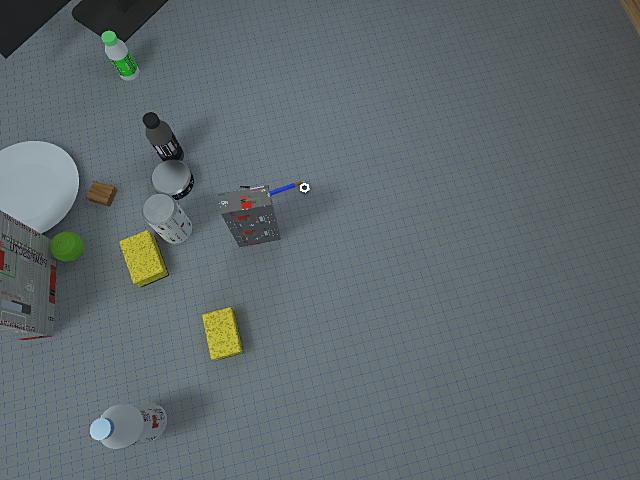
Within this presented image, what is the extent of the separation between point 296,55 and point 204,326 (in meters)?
0.672

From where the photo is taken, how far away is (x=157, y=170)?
1.014 m

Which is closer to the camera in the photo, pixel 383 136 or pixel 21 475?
pixel 21 475

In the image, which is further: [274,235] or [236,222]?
[274,235]

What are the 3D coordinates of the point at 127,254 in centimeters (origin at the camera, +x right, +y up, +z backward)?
(-38.3, -2.9, -95.1)

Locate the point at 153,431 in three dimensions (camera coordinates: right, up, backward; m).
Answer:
(-0.288, -0.331, -0.827)

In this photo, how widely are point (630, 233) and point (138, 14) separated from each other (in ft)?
4.056

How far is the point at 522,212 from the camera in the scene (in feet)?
3.349

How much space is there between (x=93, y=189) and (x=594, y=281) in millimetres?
1060

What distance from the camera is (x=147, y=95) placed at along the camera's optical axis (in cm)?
111.3

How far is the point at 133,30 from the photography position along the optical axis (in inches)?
45.64

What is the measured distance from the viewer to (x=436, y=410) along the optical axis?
0.898 meters

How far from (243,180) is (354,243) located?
28.0cm

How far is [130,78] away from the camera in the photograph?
1120 millimetres

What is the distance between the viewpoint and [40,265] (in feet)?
3.037

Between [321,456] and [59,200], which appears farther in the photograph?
[59,200]

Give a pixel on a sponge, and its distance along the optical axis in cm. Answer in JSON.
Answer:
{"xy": [144, 258], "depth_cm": 94.8}

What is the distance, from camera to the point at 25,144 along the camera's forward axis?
1.055 m
